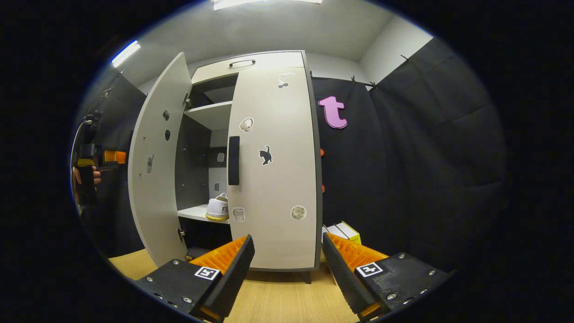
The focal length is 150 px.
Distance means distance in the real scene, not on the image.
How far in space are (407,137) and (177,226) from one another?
4.024ft

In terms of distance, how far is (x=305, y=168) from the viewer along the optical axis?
38.6cm

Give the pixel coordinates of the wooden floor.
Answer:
(284, 301)

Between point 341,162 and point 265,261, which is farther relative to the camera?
point 341,162

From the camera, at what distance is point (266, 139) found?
400 millimetres

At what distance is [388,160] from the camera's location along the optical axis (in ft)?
2.615

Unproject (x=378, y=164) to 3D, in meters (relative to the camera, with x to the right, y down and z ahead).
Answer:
(0.585, 0.015, 0.810)

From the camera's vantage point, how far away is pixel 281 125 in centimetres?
40.6

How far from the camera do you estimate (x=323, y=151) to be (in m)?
0.874

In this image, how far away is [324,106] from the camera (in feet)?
3.016

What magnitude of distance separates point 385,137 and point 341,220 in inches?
26.72

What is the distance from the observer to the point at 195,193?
1.832 feet

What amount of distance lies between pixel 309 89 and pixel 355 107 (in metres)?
0.668

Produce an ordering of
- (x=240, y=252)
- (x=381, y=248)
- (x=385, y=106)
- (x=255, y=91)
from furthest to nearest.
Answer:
(x=385, y=106) → (x=381, y=248) → (x=255, y=91) → (x=240, y=252)

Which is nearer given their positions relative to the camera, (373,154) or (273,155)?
(273,155)

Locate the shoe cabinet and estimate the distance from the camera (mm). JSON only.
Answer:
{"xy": [247, 70], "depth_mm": 455}

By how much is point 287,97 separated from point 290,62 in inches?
8.65

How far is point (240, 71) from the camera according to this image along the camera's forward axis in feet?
1.506

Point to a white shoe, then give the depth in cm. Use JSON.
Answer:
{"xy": [218, 207], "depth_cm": 40.3}

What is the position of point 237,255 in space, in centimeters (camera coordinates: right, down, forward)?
(-4.2, 9.3, 9.7)
